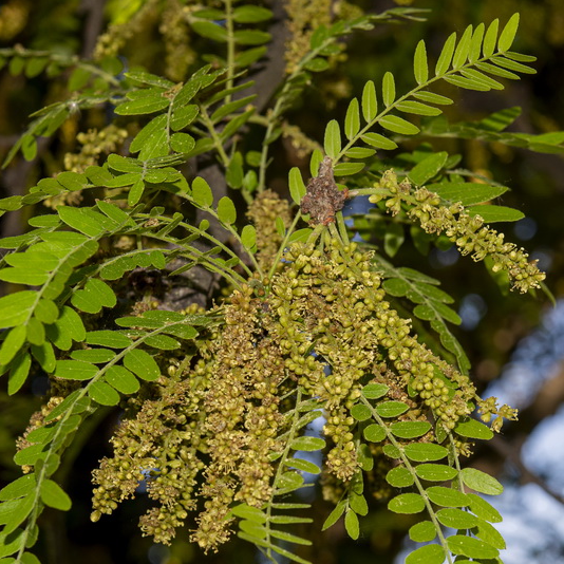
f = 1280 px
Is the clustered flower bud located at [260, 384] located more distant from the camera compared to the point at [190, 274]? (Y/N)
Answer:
N
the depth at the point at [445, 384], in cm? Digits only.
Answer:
41.2
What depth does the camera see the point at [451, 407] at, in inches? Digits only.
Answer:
16.1
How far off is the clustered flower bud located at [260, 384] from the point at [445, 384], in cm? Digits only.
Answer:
6.0
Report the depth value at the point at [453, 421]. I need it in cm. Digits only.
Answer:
40.9
